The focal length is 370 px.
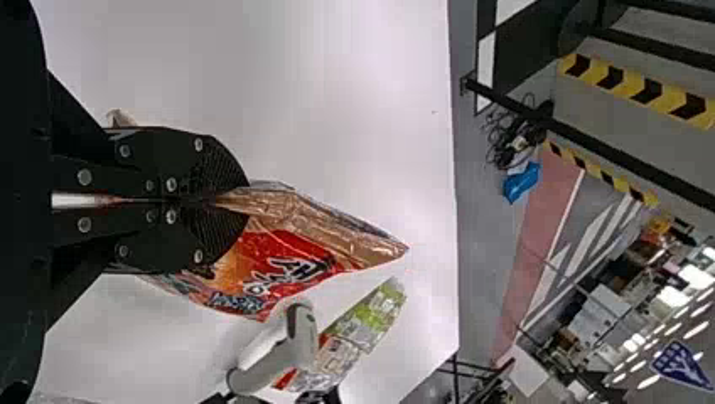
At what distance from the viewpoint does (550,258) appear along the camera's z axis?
5058 millimetres

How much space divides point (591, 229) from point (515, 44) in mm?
4803

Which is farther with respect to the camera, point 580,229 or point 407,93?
point 580,229

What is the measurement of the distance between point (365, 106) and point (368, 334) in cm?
58.9

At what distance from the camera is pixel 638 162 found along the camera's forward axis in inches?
49.59

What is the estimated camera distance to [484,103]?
1.943 meters

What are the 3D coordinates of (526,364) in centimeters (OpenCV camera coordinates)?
(288.7, 281.0, 619.0)

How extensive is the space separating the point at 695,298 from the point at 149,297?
10500 mm

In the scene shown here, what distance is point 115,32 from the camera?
25.1cm

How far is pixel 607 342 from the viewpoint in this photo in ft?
23.361

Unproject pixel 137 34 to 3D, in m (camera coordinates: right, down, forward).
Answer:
(-0.157, -0.119, 0.259)

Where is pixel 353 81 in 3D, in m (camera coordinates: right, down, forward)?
(-0.005, -0.128, 0.394)

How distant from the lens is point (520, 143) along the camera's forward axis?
2332 millimetres

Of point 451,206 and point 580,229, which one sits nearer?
point 451,206

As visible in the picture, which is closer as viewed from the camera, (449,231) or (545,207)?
(449,231)

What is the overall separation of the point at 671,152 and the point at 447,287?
1664 millimetres

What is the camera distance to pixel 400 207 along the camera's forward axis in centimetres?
59.8

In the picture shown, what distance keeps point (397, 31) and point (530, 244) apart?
4.203 m

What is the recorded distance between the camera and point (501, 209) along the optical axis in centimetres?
297.0

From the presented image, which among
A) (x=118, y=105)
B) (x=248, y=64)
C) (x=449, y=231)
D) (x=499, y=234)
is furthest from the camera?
(x=499, y=234)

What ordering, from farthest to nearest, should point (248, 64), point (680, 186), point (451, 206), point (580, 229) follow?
point (580, 229)
point (680, 186)
point (451, 206)
point (248, 64)

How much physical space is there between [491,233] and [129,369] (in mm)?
3047

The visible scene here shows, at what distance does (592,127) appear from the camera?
86.15 inches
